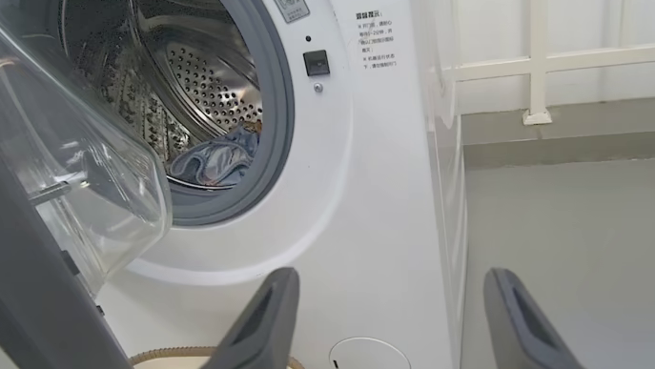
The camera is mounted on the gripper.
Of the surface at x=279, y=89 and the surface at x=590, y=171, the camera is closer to the surface at x=279, y=89.
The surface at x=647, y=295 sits 0.644 m from the camera.
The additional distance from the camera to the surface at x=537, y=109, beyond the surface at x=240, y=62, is 0.335 m.
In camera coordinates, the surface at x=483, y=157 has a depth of 1.096 m.
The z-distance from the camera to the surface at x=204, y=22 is 0.725 m.
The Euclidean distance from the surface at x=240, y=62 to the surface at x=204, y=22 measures 0.077 m.
